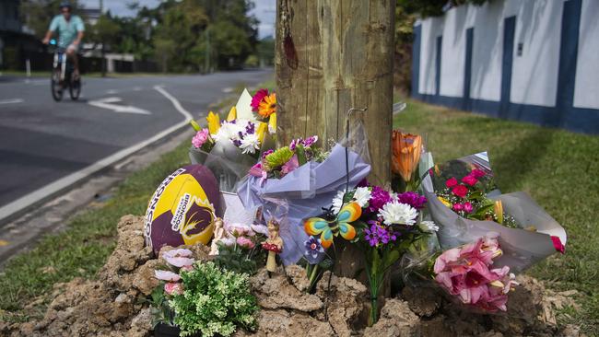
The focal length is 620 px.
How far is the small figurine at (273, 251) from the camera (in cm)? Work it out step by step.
Edge pixels: (277, 223), (266, 270)
True size ≈ 20.4 cm
Size in the image = √((277 - 266)² + (270 - 223)²) = 48 px
Distance = focal length × true size / size in the image = 620 × 20.4 / 48 = 263.5 cm
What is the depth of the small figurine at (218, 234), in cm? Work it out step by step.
Edge pixels: (221, 218), (214, 255)
True size ≈ 17.6 cm
Size in the image = √((221 - 214)² + (255 - 218)²) = 38 px
Distance = focal length × true size / size in the image = 620 × 17.6 / 38 = 287.2 cm
